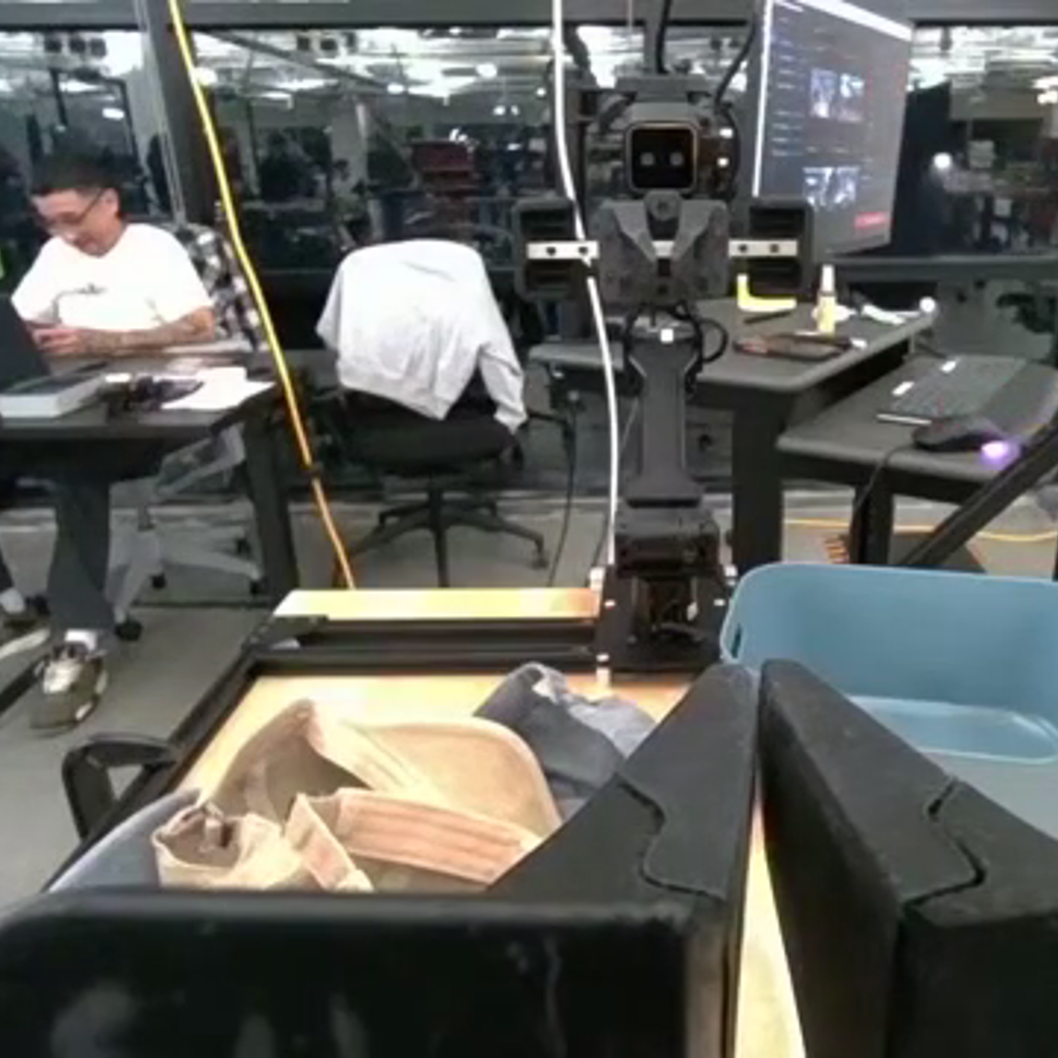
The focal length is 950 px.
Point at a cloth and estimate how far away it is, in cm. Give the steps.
Pixel: (409, 327)
Edges: (323, 313), (509, 340)
Size in the image = sqrt((509 - 323)^2 + (340 - 313)^2) = 188 px
True size ≈ 56.9 cm
Depth = focal length * true size / size in the image = 950 * 56.9 / 188 = 287.5 cm
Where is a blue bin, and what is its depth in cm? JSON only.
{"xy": [991, 665], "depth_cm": 74.6}
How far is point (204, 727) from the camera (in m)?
0.734
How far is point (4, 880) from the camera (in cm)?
176.6
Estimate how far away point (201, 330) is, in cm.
262.4
